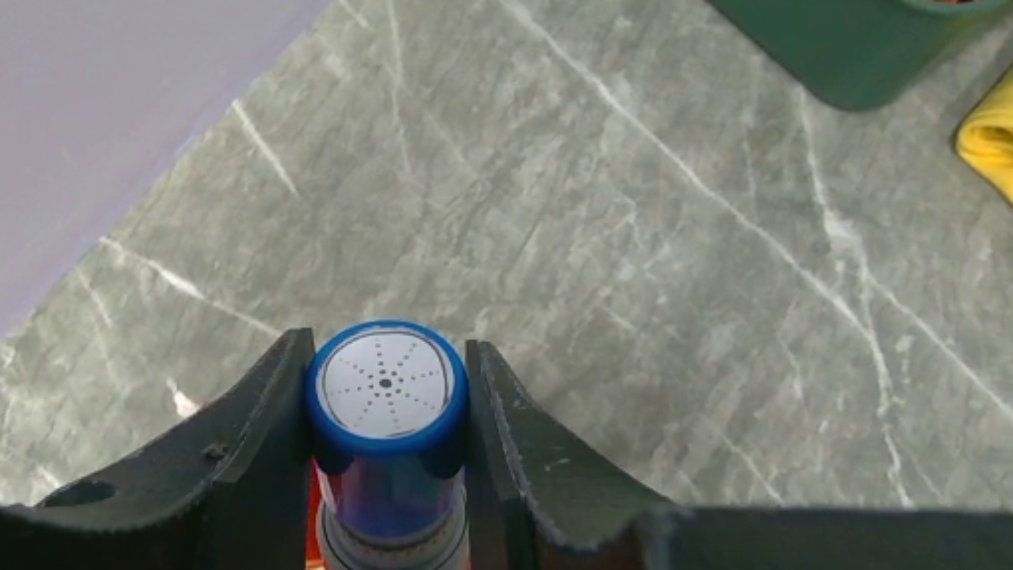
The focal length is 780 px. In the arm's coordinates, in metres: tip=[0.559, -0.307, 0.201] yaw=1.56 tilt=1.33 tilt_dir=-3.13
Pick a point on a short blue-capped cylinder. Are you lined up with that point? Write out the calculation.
Short blue-capped cylinder: pixel (388, 378)
Where the gripper would land if it went straight down: (397, 355)
Gap right in the image ≈ 0.001 m
Gap up in the image ≈ -0.011 m
Image right, in the arm's axes = (cos(yaw), sin(yaw)) = (cos(1.56), sin(1.56)) = (0.011, 1.000)
Image up, in the arm's axes = (-sin(yaw), cos(yaw)) = (-1.000, 0.011)
Move = gap right * image right + gap up * image up = 0.001 * (0.011, 1.000) + (-0.011) * (-1.000, 0.011) = (0.011, 0.001) m
New position = tip + move = (0.559, -0.307) + (0.011, 0.001) = (0.570, -0.306) m
Distance to move = sqrt(0.011^2 + 0.001^2) = 0.011 m
Lined up (within 0.02 m)? 0.011 < 0.02, so yes
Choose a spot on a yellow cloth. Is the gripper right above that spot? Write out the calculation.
Yellow cloth: pixel (1012, 138)
Where the gripper would land if it went straight down: (397, 355)
Gap right in the image ≈ 0.243 m
Gap up in the image ≈ 0.147 m
Image right, in the arm's axes = (cos(yaw), sin(yaw)) = (cos(1.56), sin(1.56)) = (0.011, 1.000)
Image up, in the arm's axes = (-sin(yaw), cos(yaw)) = (-1.000, 0.011)
Move = gap right * image right + gap up * image up = 0.243 * (0.011, 1.000) + 0.147 * (-1.000, 0.011) = (-0.144, 0.245) m
New position = tip + move = (0.559, -0.307) + (-0.144, 0.245) = (0.415, -0.062) m
Distance to move = sqrt((-0.144)^2 + 0.245^2) = 0.284 m
Lined up (within 0.02 m)? 0.284 >= 0.02, so no
